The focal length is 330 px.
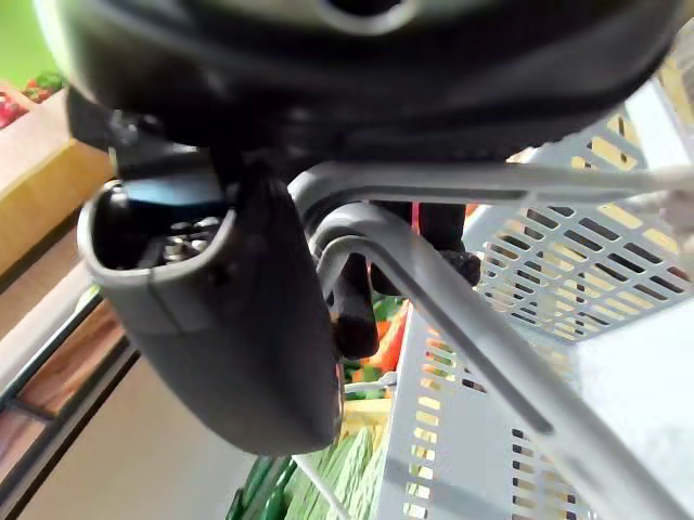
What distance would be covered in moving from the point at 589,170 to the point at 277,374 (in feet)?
0.32

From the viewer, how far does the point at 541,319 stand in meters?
0.29

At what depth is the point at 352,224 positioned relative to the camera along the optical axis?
0.265 feet

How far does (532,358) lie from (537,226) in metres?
0.20

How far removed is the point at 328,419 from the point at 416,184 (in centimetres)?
6.5

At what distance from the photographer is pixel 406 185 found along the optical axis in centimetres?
7.2

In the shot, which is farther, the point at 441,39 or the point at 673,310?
the point at 673,310

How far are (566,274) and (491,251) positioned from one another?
2.22 inches

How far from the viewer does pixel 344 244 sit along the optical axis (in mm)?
84

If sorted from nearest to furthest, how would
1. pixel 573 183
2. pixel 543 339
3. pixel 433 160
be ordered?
1. pixel 433 160
2. pixel 573 183
3. pixel 543 339

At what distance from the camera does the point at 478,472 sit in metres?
0.26

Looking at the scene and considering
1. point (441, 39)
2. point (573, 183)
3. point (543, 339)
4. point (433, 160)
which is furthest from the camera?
point (543, 339)

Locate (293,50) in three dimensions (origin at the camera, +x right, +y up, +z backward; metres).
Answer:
(-0.007, 0.026, -0.041)

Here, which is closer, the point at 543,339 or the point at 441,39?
the point at 441,39

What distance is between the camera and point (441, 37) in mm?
41

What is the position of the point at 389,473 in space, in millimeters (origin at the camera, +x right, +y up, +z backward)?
(26, -154, -239)

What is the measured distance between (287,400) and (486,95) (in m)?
0.07

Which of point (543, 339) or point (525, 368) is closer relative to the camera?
point (525, 368)

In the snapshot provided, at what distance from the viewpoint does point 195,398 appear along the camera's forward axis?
0.06 meters

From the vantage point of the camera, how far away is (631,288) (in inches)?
9.56

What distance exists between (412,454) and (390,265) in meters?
0.23

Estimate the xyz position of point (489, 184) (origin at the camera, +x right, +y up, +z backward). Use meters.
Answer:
(0.032, 0.018, -0.077)

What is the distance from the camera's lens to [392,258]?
81 mm
